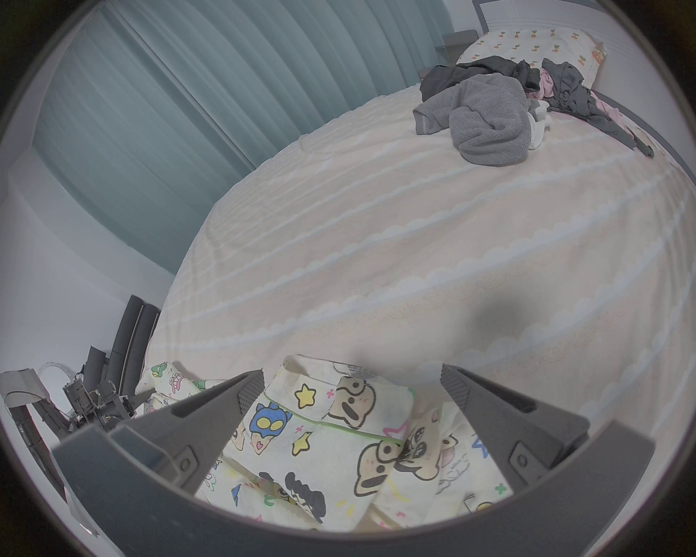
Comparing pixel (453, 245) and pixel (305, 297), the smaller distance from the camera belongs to pixel (453, 245).
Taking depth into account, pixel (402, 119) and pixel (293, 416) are 620 mm apart.
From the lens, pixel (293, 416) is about 153 mm away.
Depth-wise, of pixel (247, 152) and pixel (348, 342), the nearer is pixel (348, 342).
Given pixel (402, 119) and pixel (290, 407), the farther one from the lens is pixel (402, 119).
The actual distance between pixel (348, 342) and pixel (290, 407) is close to 89 mm.
